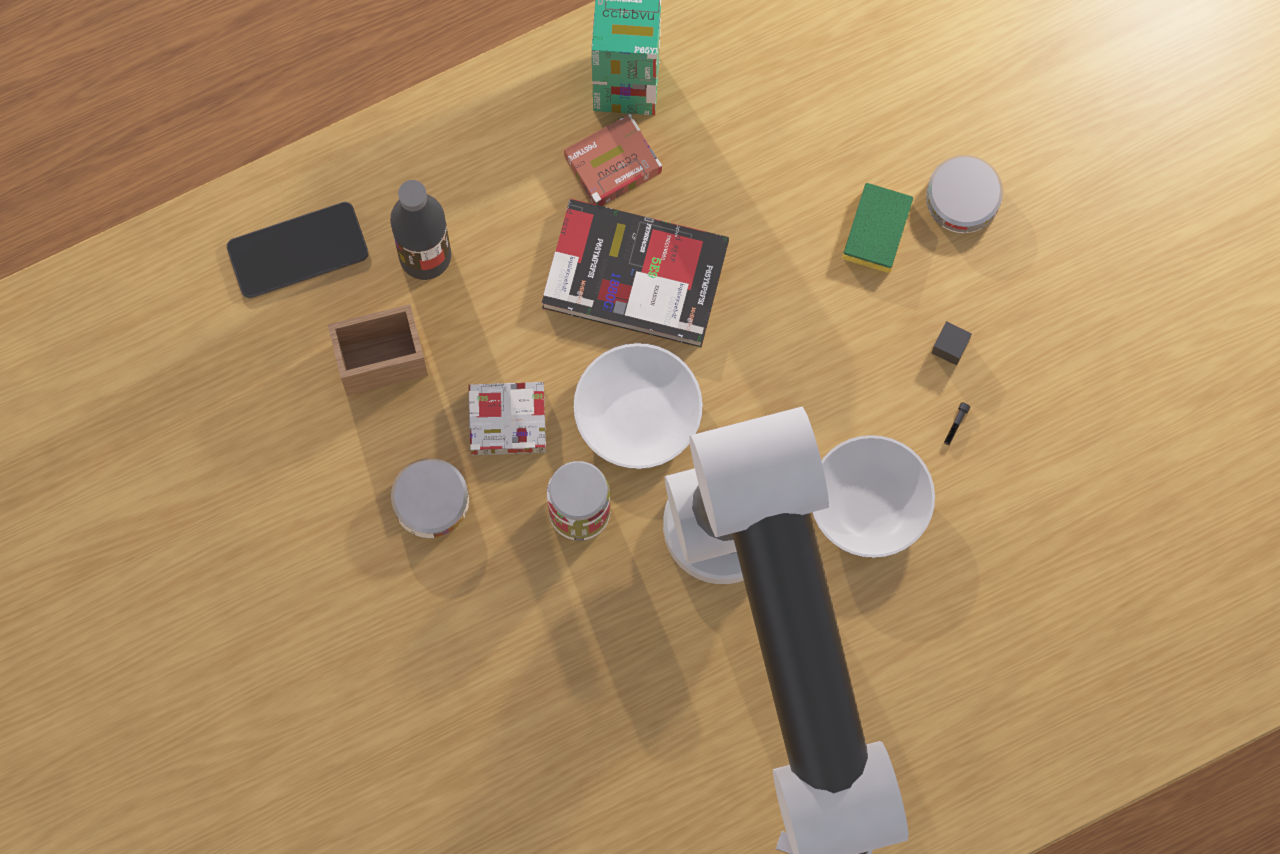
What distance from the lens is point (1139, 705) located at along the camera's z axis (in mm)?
3668

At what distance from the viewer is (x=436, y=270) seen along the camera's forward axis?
12.322 ft

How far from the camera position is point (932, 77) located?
3.84m

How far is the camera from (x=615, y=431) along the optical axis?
373.4 cm

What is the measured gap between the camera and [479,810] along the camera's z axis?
3639 mm

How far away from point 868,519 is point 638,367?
12.17 inches

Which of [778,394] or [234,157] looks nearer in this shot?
[778,394]

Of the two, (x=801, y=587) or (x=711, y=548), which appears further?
(x=711, y=548)

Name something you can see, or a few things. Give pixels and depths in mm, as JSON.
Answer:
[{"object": "bolt", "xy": [957, 422], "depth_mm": 3732}, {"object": "sponge", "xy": [877, 227], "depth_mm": 3768}]

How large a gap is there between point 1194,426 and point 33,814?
1.35 metres

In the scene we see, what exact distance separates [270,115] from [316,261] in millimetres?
1046

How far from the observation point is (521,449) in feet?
12.18

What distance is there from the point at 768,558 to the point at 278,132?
184.7cm

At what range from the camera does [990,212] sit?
3763 millimetres

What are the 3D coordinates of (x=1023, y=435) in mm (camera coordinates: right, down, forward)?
(430, 10, 3739)

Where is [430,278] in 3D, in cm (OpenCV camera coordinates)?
(-23.7, -16.8, 377.6)

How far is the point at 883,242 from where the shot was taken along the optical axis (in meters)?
3.76
